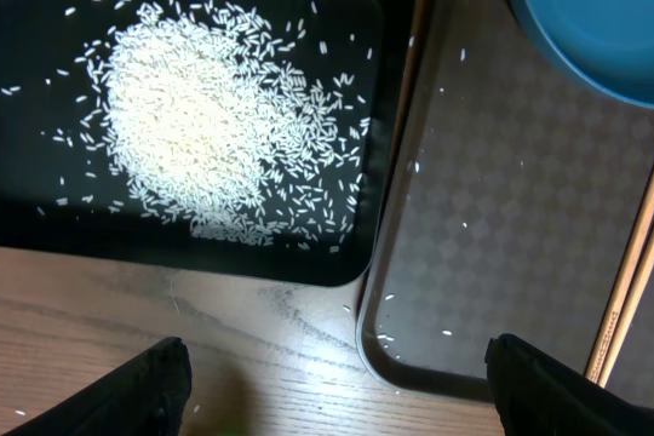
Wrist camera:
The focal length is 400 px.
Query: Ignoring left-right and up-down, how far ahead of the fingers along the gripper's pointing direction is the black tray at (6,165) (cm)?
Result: 16.9 cm
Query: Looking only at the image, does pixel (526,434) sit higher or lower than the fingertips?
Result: lower
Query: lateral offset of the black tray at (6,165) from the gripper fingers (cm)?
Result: 21.2 cm to the left
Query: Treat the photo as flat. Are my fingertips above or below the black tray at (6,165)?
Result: below
